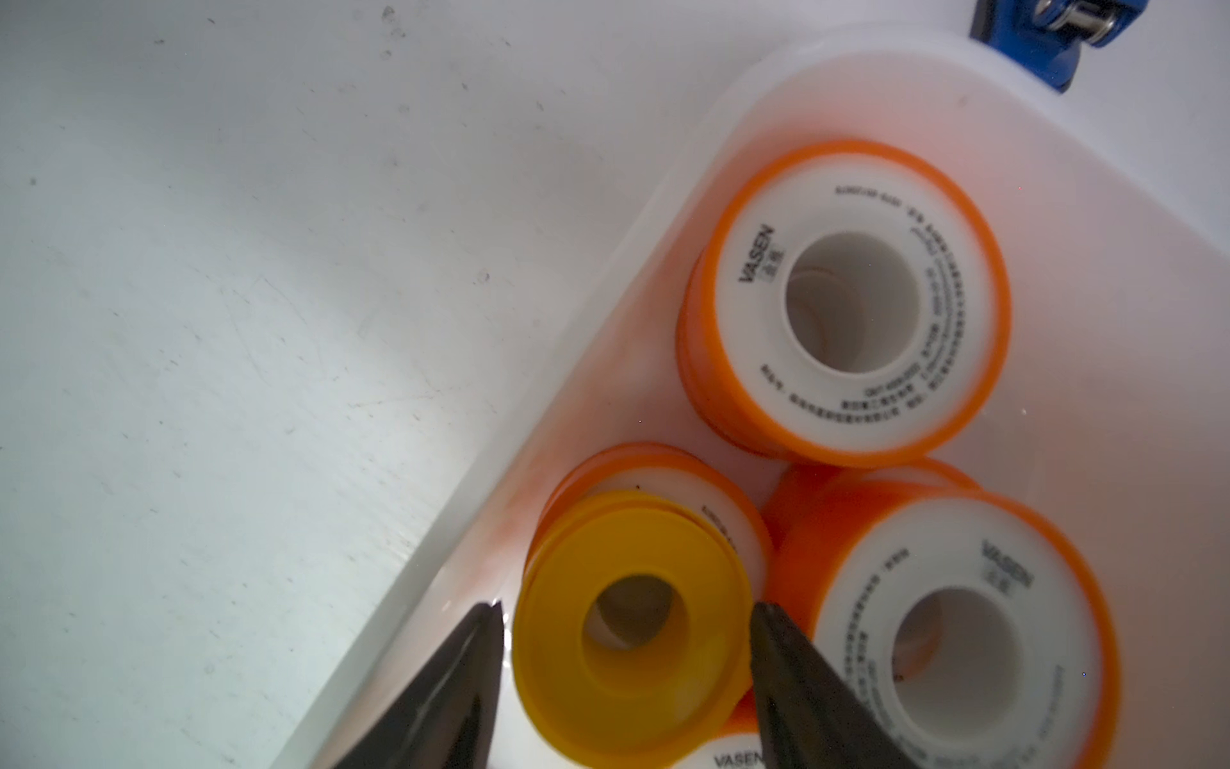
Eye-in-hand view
* **depth to the sealing tape spool at (873, 225):** 0.100 meters
* **the sealing tape spool at (873, 225) width (real):** 0.073 meters
